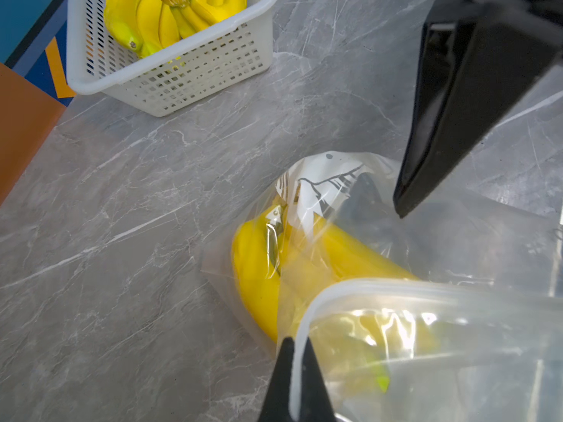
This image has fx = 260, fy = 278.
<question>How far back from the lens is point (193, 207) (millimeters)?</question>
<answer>About 340mm.</answer>
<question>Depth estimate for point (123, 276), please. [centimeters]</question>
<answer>Depth: 34cm.</answer>
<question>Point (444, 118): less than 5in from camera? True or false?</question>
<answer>True</answer>
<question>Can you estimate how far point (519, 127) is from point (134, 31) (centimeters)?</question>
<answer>Roughly 46cm.</answer>
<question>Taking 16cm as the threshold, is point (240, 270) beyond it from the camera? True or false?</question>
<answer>True</answer>
